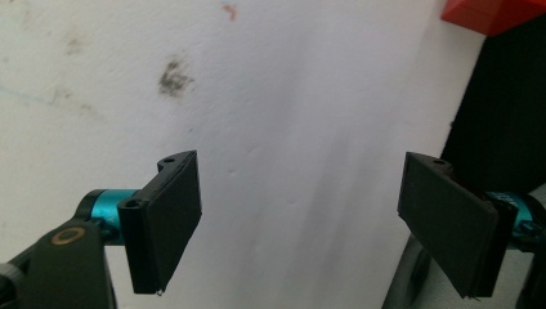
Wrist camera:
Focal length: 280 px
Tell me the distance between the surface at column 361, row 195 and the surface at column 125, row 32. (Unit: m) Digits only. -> 0.186
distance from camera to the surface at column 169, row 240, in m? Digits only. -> 0.076
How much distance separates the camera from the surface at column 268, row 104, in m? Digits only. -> 0.177
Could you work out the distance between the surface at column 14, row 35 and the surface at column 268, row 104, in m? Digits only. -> 0.186
